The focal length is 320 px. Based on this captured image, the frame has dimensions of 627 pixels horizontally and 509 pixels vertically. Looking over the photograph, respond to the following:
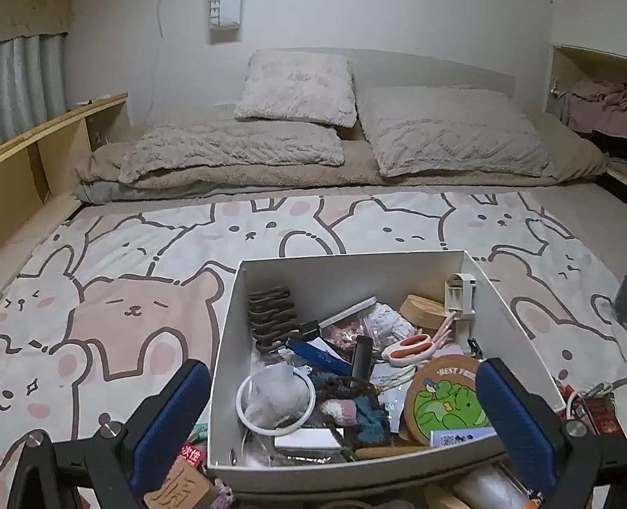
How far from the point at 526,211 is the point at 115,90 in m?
1.566

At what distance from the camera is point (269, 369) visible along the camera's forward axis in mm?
290

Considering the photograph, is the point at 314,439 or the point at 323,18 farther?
the point at 323,18

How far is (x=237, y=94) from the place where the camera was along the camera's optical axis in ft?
3.653

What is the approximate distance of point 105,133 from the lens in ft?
3.527

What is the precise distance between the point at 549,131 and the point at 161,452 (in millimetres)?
1492

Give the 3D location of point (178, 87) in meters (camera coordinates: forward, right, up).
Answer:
(1.062, -0.551, 0.671)

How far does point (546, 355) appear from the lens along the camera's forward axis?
0.359 meters

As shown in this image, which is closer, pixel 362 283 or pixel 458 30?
pixel 362 283

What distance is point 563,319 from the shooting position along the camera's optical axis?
412mm

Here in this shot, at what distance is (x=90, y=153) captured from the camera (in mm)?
822

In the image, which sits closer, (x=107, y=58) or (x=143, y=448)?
(x=143, y=448)

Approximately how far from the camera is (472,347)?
13.19 inches

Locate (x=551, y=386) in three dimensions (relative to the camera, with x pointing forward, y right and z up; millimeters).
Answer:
(213, 218, -121)

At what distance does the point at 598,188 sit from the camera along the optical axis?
87.2 centimetres

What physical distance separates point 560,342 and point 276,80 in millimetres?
1019

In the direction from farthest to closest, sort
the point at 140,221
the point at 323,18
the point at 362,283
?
1. the point at 323,18
2. the point at 140,221
3. the point at 362,283

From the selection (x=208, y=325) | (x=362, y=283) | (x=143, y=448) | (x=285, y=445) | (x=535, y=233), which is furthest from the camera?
(x=535, y=233)

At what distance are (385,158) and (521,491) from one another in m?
0.855

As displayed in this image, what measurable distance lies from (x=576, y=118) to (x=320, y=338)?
58.95 inches

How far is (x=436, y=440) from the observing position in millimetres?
242

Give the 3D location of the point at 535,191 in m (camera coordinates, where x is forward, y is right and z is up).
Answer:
(0.825, 0.707, 0.214)

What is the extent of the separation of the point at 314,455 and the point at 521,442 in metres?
0.234
